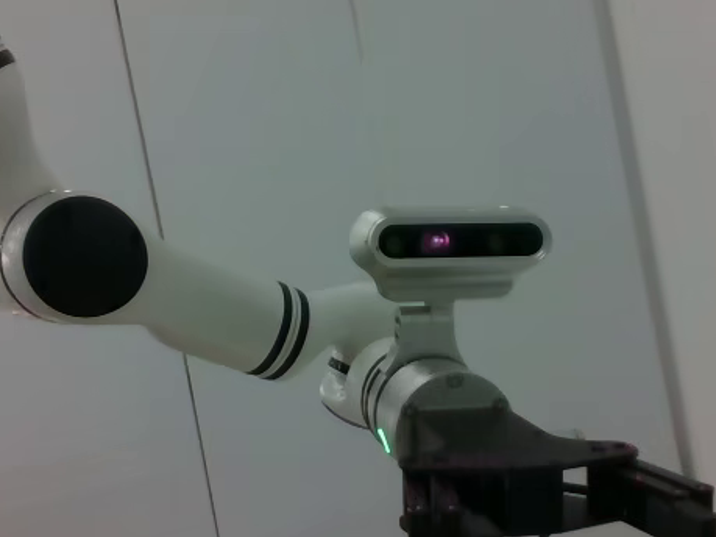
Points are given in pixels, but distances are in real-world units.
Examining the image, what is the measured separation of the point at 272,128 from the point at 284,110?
3.5cm

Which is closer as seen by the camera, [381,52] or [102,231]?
[102,231]

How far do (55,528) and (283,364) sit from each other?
1.006m

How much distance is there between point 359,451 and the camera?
1484 mm

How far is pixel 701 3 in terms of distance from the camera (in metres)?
1.167

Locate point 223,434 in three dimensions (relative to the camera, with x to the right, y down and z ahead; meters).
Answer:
(-0.213, 0.265, 1.498)

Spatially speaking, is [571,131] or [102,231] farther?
[571,131]

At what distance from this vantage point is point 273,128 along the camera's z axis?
1501mm

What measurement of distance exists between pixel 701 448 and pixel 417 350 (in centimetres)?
95.6

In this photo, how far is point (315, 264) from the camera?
1492mm

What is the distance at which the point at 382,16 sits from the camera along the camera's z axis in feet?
4.881

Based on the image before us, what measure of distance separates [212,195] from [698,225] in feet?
2.383

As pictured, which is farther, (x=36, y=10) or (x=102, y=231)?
(x=36, y=10)

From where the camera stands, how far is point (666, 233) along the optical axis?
4.543ft

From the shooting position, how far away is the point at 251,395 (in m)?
1.497

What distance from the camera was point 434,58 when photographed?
4.861 feet

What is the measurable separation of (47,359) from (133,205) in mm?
282

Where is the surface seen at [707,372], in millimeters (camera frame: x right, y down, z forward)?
(494, 147, 1340)

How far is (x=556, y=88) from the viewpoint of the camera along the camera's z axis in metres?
1.465

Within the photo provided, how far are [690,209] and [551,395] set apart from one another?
35.7cm

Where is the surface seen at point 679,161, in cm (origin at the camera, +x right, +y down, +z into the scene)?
(43.9, -14.6, 130.3)
